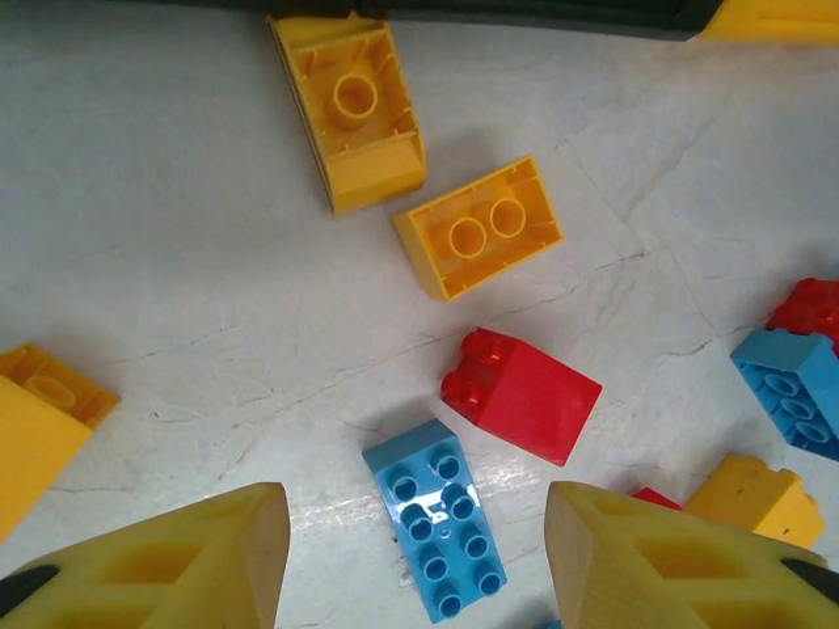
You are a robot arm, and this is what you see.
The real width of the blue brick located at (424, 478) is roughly 1.2in.
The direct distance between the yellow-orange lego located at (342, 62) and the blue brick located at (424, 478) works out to 5.3in.
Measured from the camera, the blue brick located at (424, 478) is 6.9in away.
